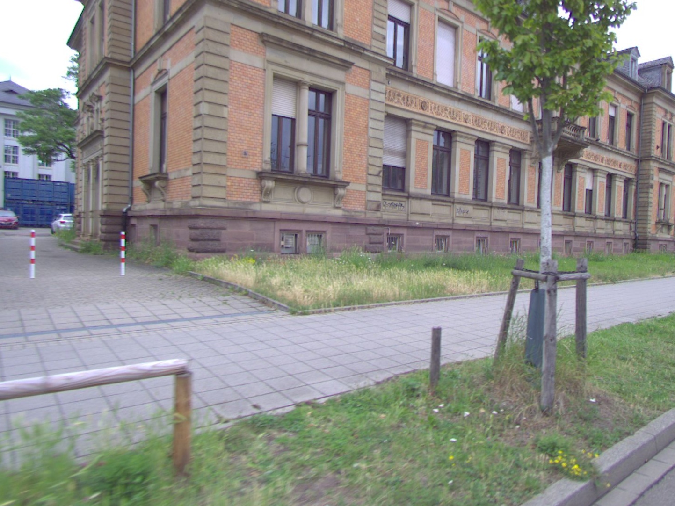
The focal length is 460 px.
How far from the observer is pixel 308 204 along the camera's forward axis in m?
13.6

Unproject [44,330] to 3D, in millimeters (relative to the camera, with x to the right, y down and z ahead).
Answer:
(-3488, 889, 5808)

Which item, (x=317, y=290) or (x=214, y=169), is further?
(x=214, y=169)

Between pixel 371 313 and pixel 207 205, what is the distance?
6.12 metres

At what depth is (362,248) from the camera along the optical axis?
13.8 metres

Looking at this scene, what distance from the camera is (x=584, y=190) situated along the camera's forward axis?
25184mm

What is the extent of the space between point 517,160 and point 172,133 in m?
16.0

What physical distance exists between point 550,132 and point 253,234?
9.53 meters

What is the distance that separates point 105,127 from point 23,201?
46124mm

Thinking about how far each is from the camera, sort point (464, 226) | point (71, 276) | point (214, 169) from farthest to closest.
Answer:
point (464, 226) > point (214, 169) > point (71, 276)

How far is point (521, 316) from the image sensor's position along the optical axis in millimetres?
7568

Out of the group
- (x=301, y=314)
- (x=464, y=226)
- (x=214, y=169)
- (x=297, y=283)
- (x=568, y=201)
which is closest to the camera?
(x=301, y=314)

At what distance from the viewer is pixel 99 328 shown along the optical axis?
5976mm

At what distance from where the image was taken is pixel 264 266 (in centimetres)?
1106

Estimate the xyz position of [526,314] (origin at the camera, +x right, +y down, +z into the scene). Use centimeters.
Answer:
(322, 102, 775)

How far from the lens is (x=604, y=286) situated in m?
12.4

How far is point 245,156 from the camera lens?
1238 centimetres

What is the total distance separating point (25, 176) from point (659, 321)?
7692cm

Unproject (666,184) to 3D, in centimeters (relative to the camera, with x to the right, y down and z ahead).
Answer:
(2281, -460, 3075)

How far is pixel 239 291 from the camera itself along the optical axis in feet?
28.7

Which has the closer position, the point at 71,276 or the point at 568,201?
the point at 71,276

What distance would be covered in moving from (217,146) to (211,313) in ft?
19.6

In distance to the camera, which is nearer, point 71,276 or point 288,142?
point 71,276
